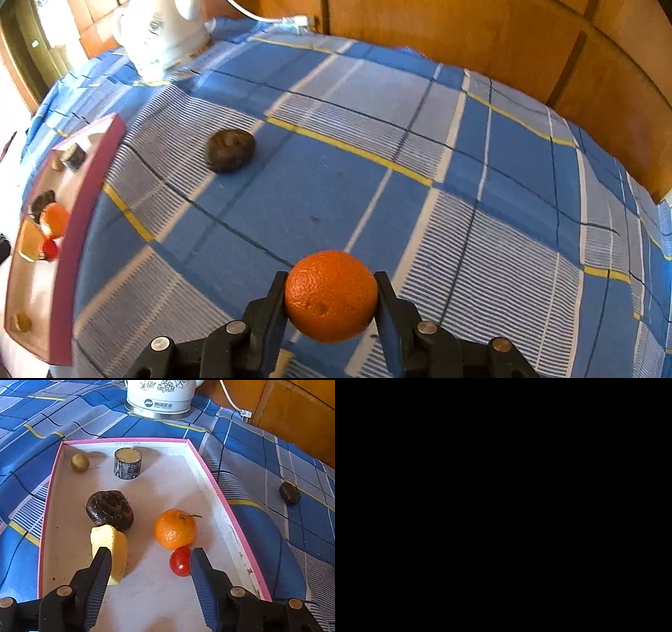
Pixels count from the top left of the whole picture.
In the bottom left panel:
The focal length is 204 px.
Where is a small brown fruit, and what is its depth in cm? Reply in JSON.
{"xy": [79, 462], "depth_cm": 24.4}
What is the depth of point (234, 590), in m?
0.076
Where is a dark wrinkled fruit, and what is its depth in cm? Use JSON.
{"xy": [110, 508], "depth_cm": 18.8}
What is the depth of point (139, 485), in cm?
25.5
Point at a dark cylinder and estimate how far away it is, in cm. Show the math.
Location: (128, 463)
Endpoints: (114, 463), (141, 464)
Span in the image = sqrt((141 - 114)^2 + (464 - 463)^2) = 27 px
Actual span ≈ 3.3 cm
Distance from the camera = focal length * actual span / span in the image = 204 * 3.3 / 27 = 24.9 cm
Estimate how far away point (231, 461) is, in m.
0.321
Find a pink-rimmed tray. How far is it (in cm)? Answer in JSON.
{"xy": [204, 491], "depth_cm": 25.3}
